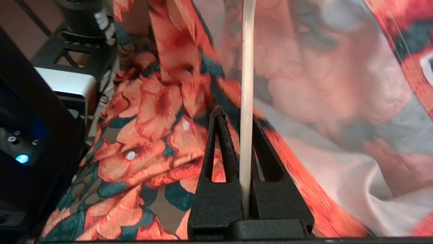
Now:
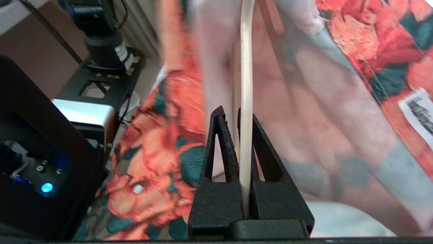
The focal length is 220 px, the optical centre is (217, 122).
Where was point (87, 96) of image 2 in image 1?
[64, 65]
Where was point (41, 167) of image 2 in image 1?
[13, 138]
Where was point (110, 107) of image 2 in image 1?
[91, 77]
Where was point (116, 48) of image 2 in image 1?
[96, 15]
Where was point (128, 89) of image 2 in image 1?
[110, 60]
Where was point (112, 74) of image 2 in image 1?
[91, 43]
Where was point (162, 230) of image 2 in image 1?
[158, 193]
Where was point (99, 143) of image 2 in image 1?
[80, 114]
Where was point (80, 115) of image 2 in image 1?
[58, 84]
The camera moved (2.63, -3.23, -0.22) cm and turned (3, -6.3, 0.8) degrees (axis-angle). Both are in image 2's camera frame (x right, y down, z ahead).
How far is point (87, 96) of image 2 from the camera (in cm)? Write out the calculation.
Same point in image 1: (64, 65)
Lens distortion: small
Without the rotation = (64, 65) rotated by (-3, 6.3, -0.8) degrees = (98, 82)
Parallax in y = 82 - 96 = -14 px
Pixels from centre = 82 - 122 = -40 px
Depth = (focal length · move down - pixels from centre · move ahead) / parallax = (220 · (-3.23) - (-40) · (-0.22)) / (-14) = (-710.6 - 8.8) / (-14) = -719.4 / (-14) = 51.4 cm
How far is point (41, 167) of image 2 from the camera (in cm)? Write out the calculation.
Same point in image 1: (13, 138)
Lens distortion: small
Without the rotation = (13, 138) rotated by (-3, 6.3, -0.8) degrees = (53, 150)
Parallax in y = 150 - 167 = -17 px
Pixels from centre = 150 - 122 = 28 px
Depth = (focal length · move down - pixels from centre · move ahead) / parallax = (220 · (-3.23) - 28 · (-0.22)) / (-17) = (-710.6 - (-6.16)) / (-17) = -704.44 / (-17) = 41.4 cm
